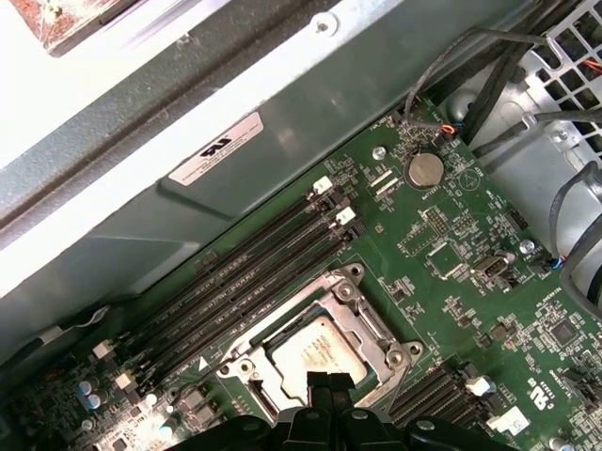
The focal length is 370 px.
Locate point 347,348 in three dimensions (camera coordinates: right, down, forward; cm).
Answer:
(2.6, 6.5, 20.5)

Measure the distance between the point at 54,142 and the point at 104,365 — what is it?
0.188 metres

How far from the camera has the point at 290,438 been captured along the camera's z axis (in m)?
0.091

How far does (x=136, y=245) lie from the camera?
0.140m

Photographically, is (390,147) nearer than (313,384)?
No

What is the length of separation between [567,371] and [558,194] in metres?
0.105

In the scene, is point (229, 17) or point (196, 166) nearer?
point (229, 17)

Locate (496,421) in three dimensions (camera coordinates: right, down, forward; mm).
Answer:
(102, 100, 192)

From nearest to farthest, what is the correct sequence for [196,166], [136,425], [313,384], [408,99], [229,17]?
1. [229,17]
2. [196,166]
3. [313,384]
4. [408,99]
5. [136,425]

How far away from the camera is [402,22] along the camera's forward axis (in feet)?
0.384

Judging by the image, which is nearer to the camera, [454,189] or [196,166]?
[196,166]

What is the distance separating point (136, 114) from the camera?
0.218ft

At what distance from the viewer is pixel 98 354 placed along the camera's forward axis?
0.646 feet

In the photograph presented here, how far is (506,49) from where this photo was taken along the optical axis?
223mm

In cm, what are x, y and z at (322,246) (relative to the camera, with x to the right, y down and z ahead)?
(1.2, 0.9, 21.3)

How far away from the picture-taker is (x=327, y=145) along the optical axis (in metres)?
0.205

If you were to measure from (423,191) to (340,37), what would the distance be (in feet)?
0.530

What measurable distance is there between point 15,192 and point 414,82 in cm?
19.7

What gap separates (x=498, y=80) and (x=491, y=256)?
4.21 inches

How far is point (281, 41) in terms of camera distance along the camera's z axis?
0.068m

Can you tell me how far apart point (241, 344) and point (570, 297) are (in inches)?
7.56

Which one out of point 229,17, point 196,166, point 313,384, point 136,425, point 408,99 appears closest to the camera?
point 229,17

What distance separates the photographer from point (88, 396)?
0.212 metres
